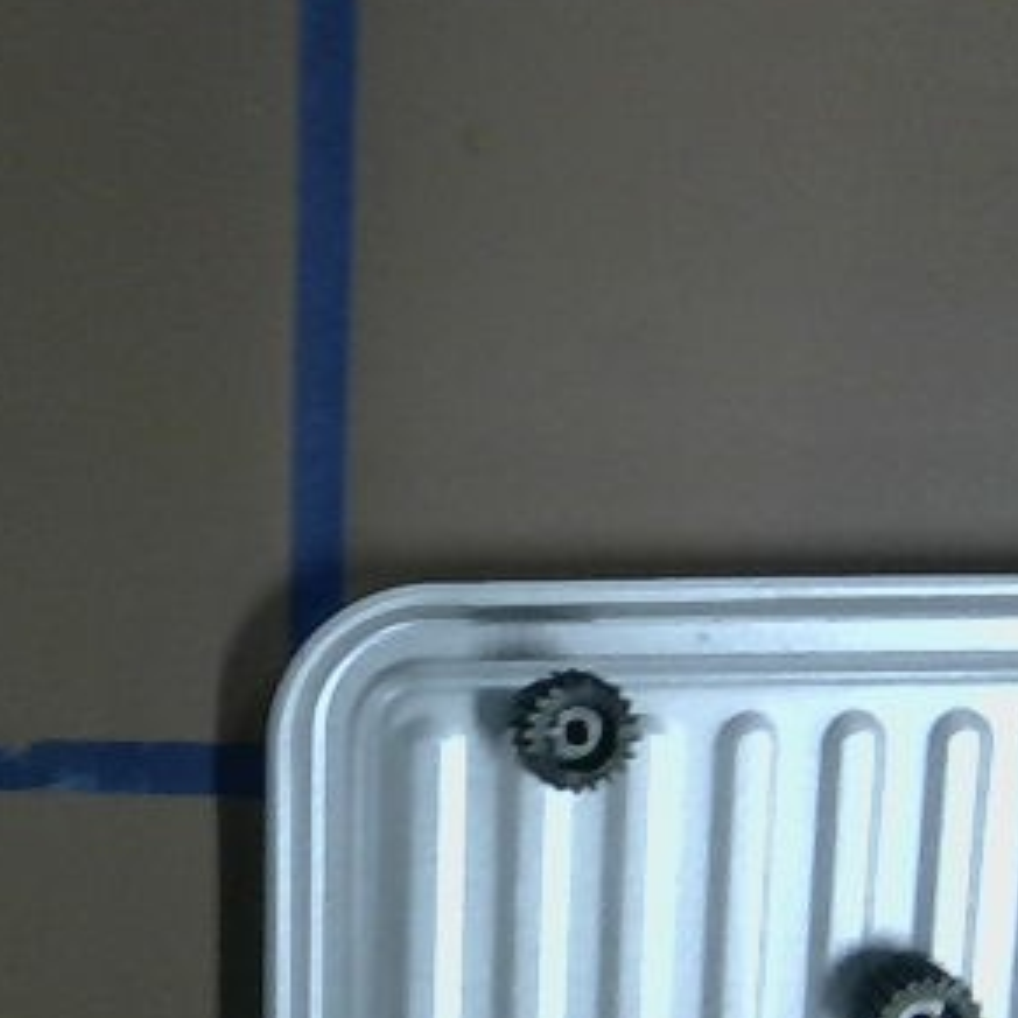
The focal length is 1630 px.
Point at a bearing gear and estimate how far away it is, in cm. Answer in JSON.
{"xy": [571, 729], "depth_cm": 29.0}
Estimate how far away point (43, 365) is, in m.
0.286
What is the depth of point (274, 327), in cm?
28.7
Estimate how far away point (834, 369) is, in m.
0.292
